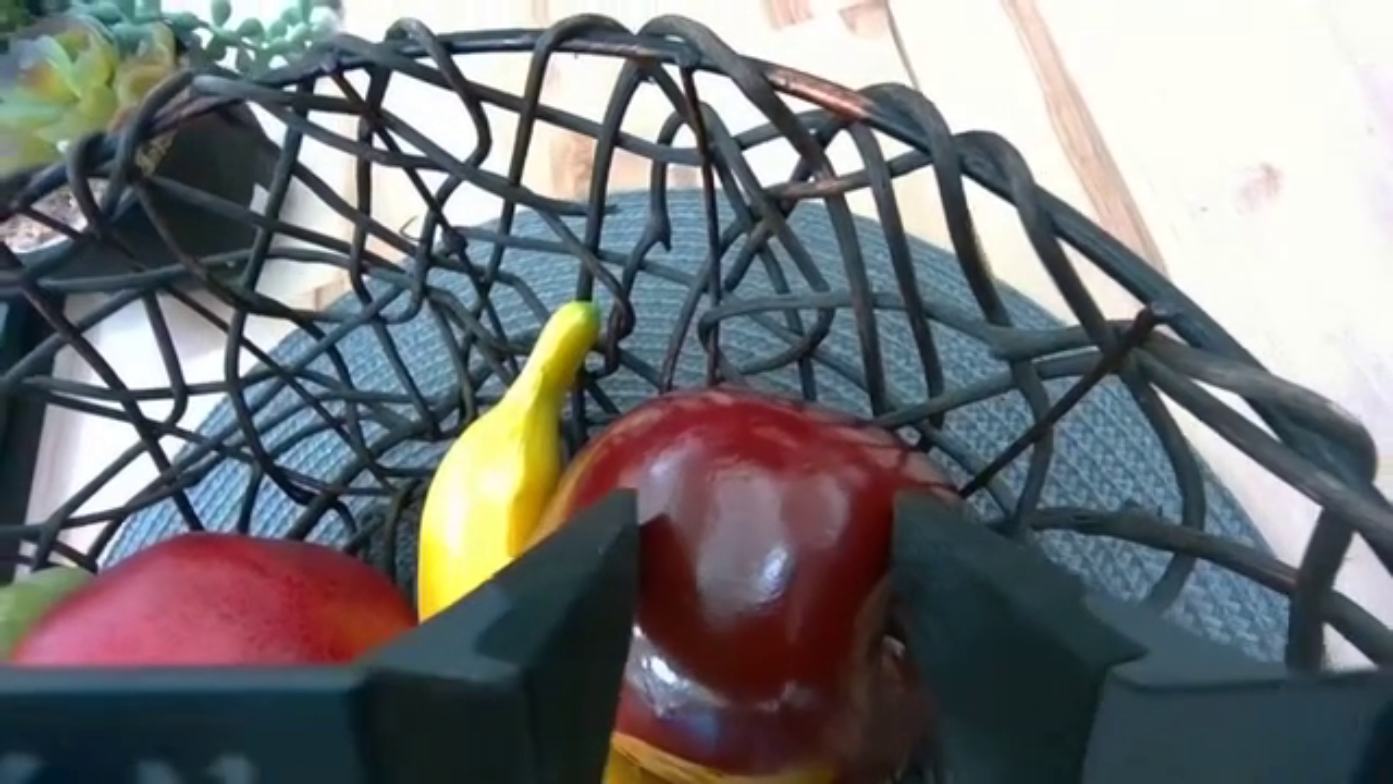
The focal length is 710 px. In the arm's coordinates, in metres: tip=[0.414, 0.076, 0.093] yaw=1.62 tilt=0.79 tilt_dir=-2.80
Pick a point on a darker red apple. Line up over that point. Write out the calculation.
Darker red apple: pixel (752, 501)
Going straight down, the gripper lands at: (768, 521)
Gap right in the picture ~ 0.000 m
Gap up in the picture ~ -0.001 m
Picture right, in the arm's axes = (cos(yaw), sin(yaw)) = (cos(1.62), sin(1.62)) = (-0.049, 0.999)
Picture up, in the arm's axes = (-sin(yaw), cos(yaw)) = (-0.999, -0.049)
Move = gap right * picture right + gap up * picture up = 0.000 * (-0.049, 0.999) + (-0.001) * (-0.999, -0.049) = (0.001, 0.000) m
Target = tip + move = (0.414, 0.076) + (0.001, 0.000) = (0.415, 0.076) m
Distance to move = sqrt(0.001**2 + 0.000**2) = 0.001 m
Lined up to begin with (within 0.02 m)? 0.001 < 0.02, so yes
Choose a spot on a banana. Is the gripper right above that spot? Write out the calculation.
Banana: pixel (497, 467)
Going straight down, the gripper lands at: (768, 521)
Gap right in the picture ~ -0.050 m
Gap up in the picture ~ 0.013 m
Picture right, in the arm's axes = (cos(yaw), sin(yaw)) = (cos(1.62), sin(1.62)) = (-0.049, 0.999)
Picture up, in the arm's axes = (-sin(yaw), cos(yaw)) = (-0.999, -0.049)
Move = gap right * picture right + gap up * picture up = -0.050 * (-0.049, 0.999) + 0.013 * (-0.999, -0.049) = (-0.011, -0.051) m
Target = tip + move = (0.414, 0.076) + (-0.011, -0.051) = (0.403, 0.025) m
Distance to move = sqrt((-0.011)**2 + (-0.051)**2) = 0.052 m
Lined up (within 0.02 m)? 0.052 >= 0.02, so no
